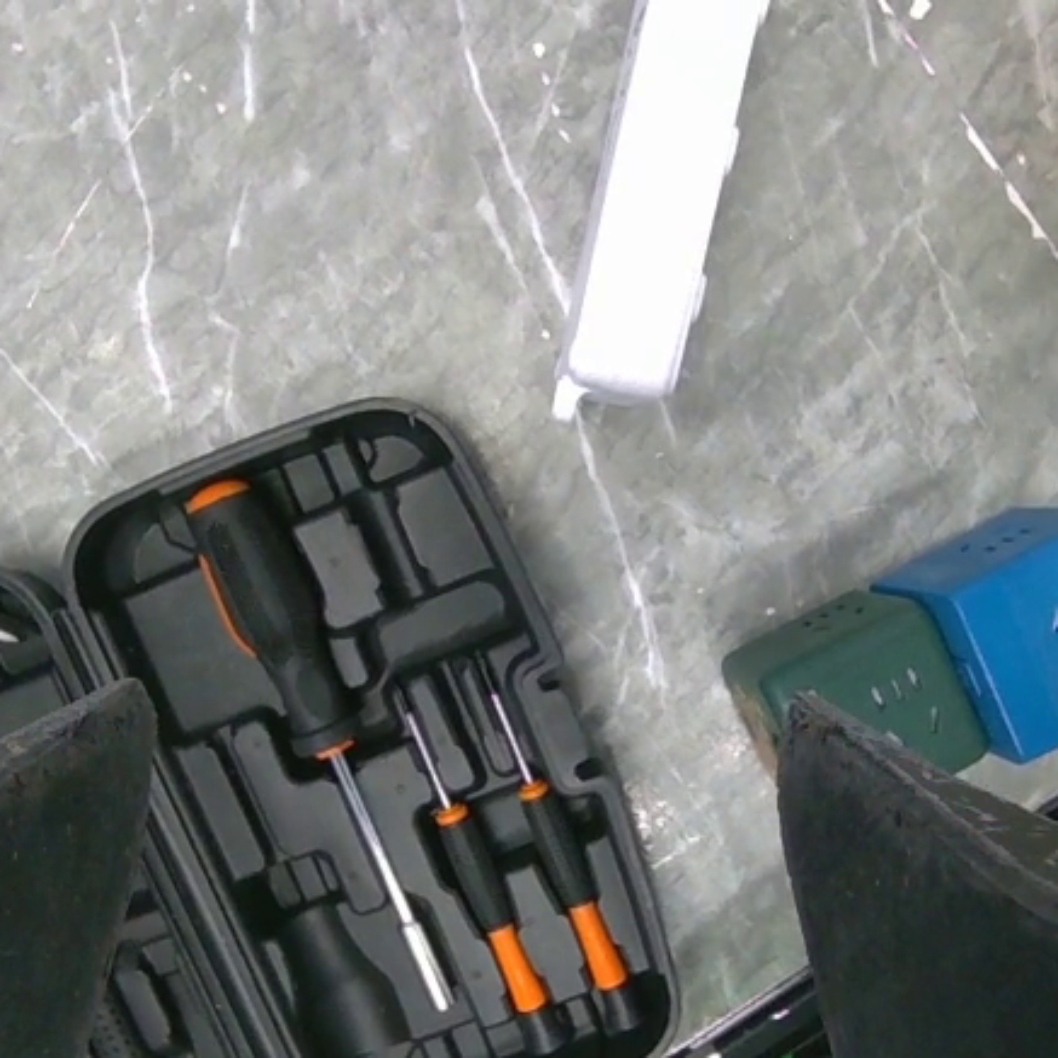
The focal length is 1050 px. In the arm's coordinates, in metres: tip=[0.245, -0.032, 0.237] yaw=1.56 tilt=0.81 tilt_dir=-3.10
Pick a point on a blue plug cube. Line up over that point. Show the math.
Blue plug cube: pixel (1035, 591)
Spot straight below the gripper: (521, 592)
Gap right in the picture ≈ 0.152 m
Gap up in the picture ≈ 0.006 m
Picture right, in the arm's axes = (cos(yaw), sin(yaw)) = (cos(1.56), sin(1.56)) = (0.011, 1.000)
Picture up, in the arm's axes = (-sin(yaw), cos(yaw)) = (-1.000, 0.011)
Move = gap right · picture right + gap up · picture up = 0.152 · (0.011, 1.000) + 0.006 · (-1.000, 0.011) = (-0.004, 0.152) m
Target = tip + move = (0.245, -0.032) + (-0.004, 0.152) = (0.241, 0.120) m
Length of the move = √((-0.004)² + 0.152²) = 0.152 m
Already lined up (within 0.02 m)? 0.152 ≥ 0.02, so no
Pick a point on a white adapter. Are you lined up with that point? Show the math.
White adapter: pixel (671, 146)
Spot straight below the gripper: (521, 592)
Gap right in the picture ≈ 0.041 m
Gap up in the picture ≈ 0.125 m
Picture right, in the arm's axes = (cos(yaw), sin(yaw)) = (cos(1.56), sin(1.56)) = (0.011, 1.000)
Picture up, in the arm's axes = (-sin(yaw), cos(yaw)) = (-1.000, 0.011)
Move = gap right · picture right + gap up · picture up = 0.041 · (0.011, 1.000) + 0.125 · (-1.000, 0.011) = (-0.125, 0.042) m
Target = tip + move = (0.245, -0.032) + (-0.125, 0.042) = (0.120, 0.010) m
Length of the move = √((-0.125)² + 0.042²) = 0.132 m
Lined up (within 0.02 m)? 0.132 ≥ 0.02, so no
